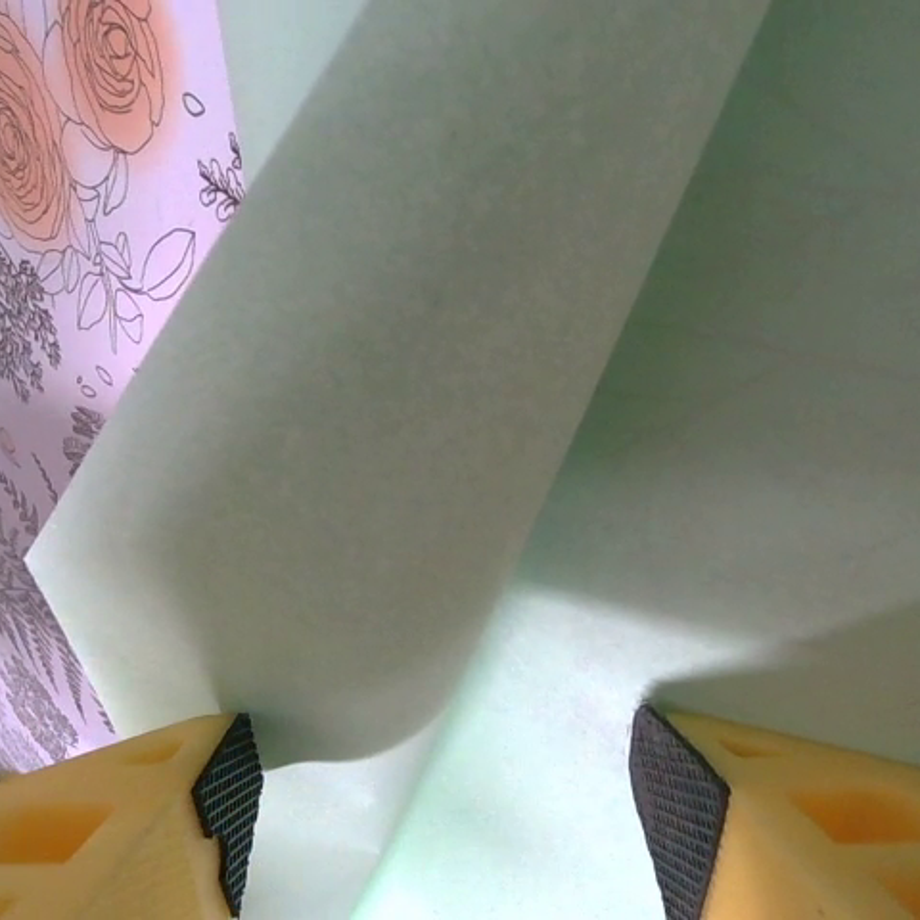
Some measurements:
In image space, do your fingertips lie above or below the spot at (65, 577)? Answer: Below
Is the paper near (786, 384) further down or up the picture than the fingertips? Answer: Up
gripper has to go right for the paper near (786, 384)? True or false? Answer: True
